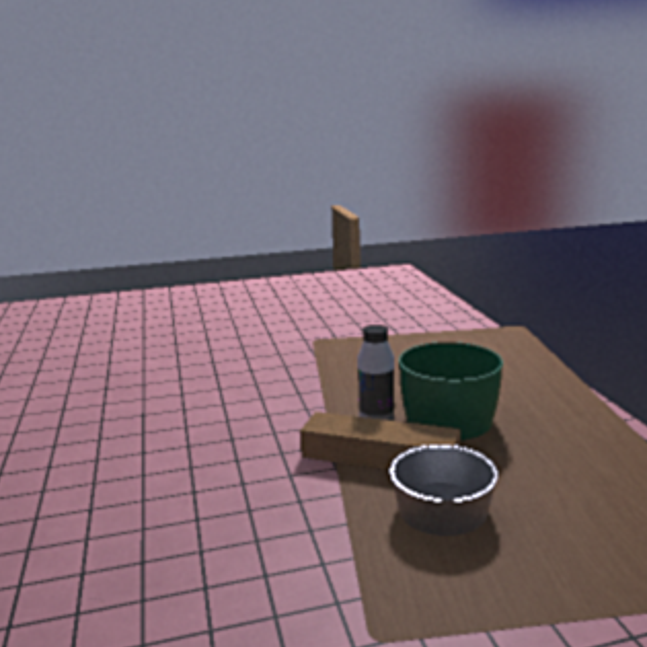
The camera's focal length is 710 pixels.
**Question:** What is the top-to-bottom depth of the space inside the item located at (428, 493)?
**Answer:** 1.5 inches.

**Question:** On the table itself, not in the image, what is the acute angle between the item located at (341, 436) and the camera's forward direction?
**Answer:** 69 degrees.

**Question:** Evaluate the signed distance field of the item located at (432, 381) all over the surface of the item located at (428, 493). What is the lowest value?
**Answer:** 3.1 inches.

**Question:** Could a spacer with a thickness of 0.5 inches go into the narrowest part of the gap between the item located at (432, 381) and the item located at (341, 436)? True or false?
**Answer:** True.

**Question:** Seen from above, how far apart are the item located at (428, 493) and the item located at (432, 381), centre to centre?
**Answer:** 7.3 inches.

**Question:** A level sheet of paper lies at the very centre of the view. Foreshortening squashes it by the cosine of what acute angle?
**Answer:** 71 degrees.

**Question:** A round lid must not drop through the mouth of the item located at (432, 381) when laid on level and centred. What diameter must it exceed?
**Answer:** 4.6 inches.

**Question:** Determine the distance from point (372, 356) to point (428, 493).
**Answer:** 7.1 inches.

